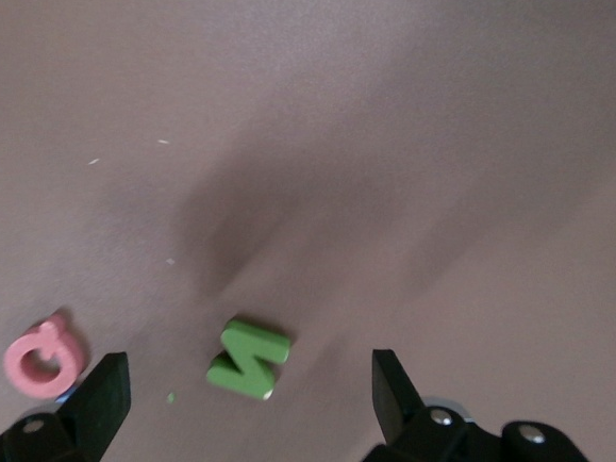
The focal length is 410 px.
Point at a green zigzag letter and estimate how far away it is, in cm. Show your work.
Pixel: (250, 359)
Edge pixels: (238, 392), (261, 326)
Apparent size = sqrt((261 - 238)^2 + (392 - 326)^2) = 70 px
Physical size ≈ 3.4 cm
Depth = focal length * physical size / apparent size = 410 * 3.4 / 70 = 19.9 cm
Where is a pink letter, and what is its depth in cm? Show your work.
Pixel: (42, 361)
Edge pixels: (13, 384), (78, 339)
Apparent size = sqrt((78 - 13)^2 + (384 - 339)^2) = 79 px
Physical size ≈ 3.5 cm
Depth = focal length * physical size / apparent size = 410 * 3.5 / 79 = 18.2 cm
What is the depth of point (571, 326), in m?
0.192
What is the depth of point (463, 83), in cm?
16.9
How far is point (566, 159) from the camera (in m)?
0.175
